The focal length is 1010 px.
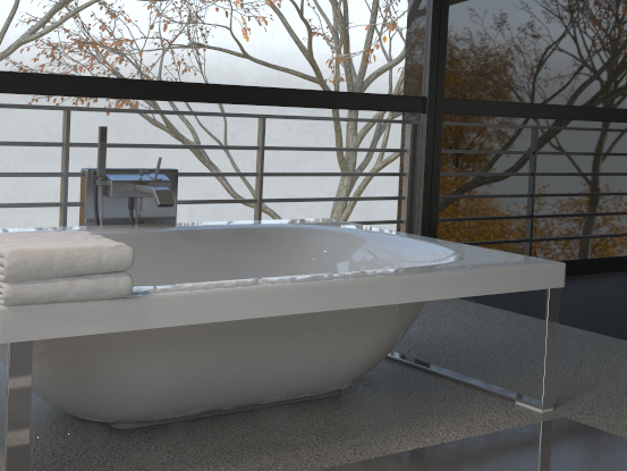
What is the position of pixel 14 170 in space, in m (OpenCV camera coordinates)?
(-1.66, -0.36, 5.53)

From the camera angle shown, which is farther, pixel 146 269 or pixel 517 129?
pixel 517 129

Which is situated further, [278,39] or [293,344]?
[278,39]

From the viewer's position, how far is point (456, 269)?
316 cm

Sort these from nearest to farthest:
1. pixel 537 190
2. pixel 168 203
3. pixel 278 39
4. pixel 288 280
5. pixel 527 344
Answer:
pixel 288 280, pixel 168 203, pixel 527 344, pixel 537 190, pixel 278 39

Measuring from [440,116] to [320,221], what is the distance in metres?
1.52

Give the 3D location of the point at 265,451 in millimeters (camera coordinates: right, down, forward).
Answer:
(-137, 613, 2931)

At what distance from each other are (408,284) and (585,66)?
7.28 feet

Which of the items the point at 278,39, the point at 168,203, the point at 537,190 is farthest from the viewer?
the point at 278,39

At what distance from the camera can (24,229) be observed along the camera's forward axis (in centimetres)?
359

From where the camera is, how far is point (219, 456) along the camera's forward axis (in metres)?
2.86

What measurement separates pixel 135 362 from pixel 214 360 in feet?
0.82

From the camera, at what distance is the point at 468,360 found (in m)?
4.13

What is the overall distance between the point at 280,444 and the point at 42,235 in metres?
0.96

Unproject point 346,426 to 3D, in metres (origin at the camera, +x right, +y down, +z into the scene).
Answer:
(0.10, 0.59, 3.20)

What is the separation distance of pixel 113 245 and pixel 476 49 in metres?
3.35

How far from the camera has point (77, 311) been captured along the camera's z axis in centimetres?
238

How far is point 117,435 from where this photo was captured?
9.83 feet

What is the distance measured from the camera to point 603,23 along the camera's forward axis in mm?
4653

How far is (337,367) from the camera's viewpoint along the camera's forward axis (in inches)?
130

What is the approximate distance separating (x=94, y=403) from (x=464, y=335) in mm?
2128

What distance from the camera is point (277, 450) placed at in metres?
2.95
